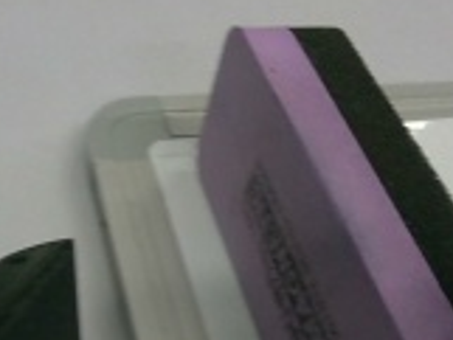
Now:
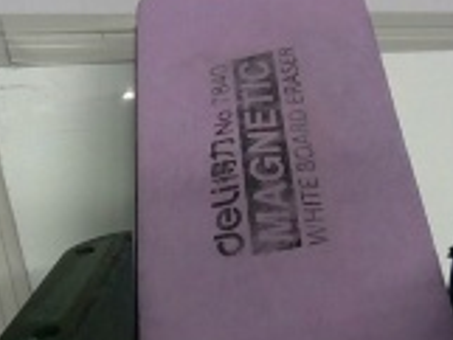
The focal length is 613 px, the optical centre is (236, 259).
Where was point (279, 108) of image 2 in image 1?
moved
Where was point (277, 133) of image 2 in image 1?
moved
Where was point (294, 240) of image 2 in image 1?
moved
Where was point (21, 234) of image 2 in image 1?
[188, 274]
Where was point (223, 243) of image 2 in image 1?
moved
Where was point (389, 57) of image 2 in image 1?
out of view
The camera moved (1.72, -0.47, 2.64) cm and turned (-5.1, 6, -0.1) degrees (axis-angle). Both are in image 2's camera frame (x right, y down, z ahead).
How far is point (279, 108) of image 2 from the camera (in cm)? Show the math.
In image 1: it moved, so can't triangulate
Estimated depth ≈ 10.5 cm
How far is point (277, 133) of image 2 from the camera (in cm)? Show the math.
In image 1: it moved, so can't triangulate
Estimated depth ≈ 10.2 cm
